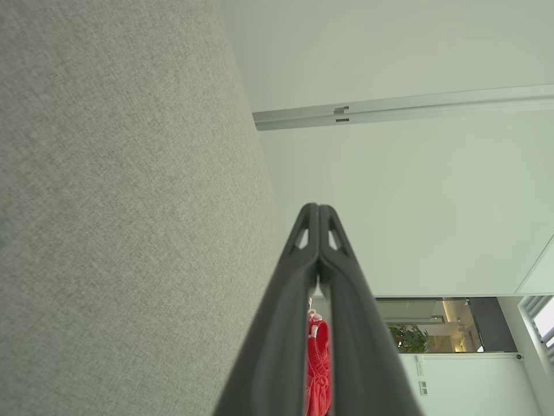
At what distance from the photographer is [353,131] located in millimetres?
727

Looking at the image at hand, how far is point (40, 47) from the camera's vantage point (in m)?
0.123

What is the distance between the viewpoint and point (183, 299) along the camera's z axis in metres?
0.216

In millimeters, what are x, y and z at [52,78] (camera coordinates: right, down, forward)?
(-98, -57, 129)

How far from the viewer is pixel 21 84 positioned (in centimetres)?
11.7

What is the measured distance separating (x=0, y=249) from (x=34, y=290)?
0.022 m

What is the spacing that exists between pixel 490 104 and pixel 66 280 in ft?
2.703

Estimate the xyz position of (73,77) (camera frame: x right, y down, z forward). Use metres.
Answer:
(-0.095, -0.061, 0.138)

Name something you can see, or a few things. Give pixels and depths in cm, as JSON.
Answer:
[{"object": "garment", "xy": [318, 370], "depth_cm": 49.5}]

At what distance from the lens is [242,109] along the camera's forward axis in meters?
0.345

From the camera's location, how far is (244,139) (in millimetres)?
344

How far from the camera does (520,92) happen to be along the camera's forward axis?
1.892 feet

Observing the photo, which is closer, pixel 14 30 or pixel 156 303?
pixel 14 30

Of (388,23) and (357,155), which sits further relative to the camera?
(357,155)

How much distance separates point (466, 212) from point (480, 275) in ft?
1.478

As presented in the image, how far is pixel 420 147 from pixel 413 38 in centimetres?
28.7

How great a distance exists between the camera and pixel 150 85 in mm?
186

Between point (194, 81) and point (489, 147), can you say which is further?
point (489, 147)
